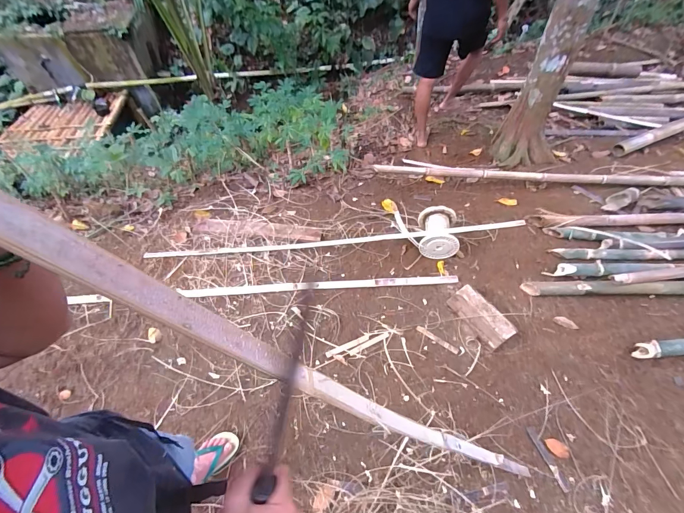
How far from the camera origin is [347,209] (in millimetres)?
1964

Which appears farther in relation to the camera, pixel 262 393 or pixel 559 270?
pixel 559 270

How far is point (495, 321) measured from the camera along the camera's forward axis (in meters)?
1.446

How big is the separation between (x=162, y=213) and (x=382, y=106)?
1.815 meters

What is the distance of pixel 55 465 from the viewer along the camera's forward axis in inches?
11.68

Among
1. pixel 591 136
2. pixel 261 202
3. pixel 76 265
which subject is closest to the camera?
pixel 76 265

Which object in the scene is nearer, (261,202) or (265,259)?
(265,259)

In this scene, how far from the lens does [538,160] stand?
6.845 feet

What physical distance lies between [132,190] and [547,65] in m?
2.405

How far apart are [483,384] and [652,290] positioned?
0.944 m

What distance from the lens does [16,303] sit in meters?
0.281

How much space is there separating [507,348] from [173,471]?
4.567 ft

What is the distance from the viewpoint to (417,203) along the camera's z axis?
203.3 cm

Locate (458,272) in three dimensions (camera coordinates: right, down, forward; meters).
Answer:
(0.592, 0.080, 1.704)

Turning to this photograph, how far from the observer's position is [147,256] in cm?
179.4

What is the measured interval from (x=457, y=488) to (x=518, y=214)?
140.6 centimetres

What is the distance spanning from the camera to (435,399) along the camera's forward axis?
137.2cm

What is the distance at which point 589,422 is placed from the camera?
131.2 cm

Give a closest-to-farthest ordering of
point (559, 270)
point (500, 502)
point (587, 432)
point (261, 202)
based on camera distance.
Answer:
point (500, 502) → point (587, 432) → point (559, 270) → point (261, 202)

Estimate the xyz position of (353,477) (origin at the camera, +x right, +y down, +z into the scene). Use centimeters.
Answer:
(3.9, 79.1, 120.4)

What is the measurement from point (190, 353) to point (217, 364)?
13.2 cm

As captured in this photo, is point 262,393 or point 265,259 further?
point 265,259

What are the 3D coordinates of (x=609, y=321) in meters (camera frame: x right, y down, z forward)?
(1.305, 0.318, 1.640)
